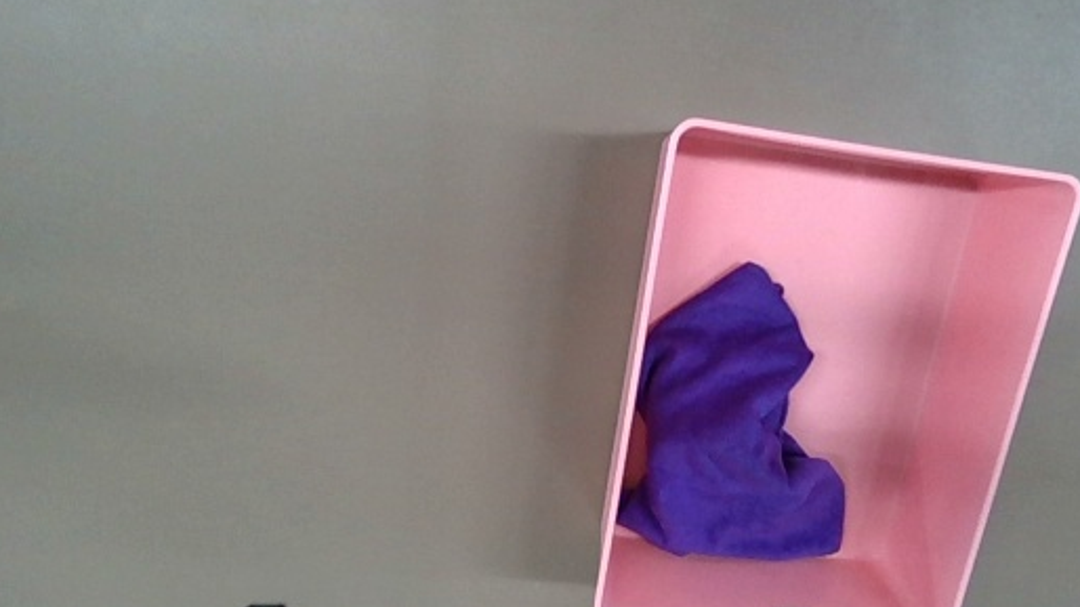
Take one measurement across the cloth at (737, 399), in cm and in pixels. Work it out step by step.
Real size ≈ 21.2 cm
Endpoints: (728, 556), (746, 263)
Size in pixels = √((746 − 728)² + (556 − 263)²) = 294 px
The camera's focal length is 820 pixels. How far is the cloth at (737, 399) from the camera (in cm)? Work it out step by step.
Depth = focal length × real size / size in pixels = 820 × 21.2 / 294 = 59.1 cm
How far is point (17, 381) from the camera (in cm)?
56.6
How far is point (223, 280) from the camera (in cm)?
55.4
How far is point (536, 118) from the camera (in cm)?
53.4
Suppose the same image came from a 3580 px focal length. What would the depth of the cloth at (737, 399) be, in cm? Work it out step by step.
Depth = focal length × real size / size in pixels = 3580 × 21.2 / 294 = 258.1 cm
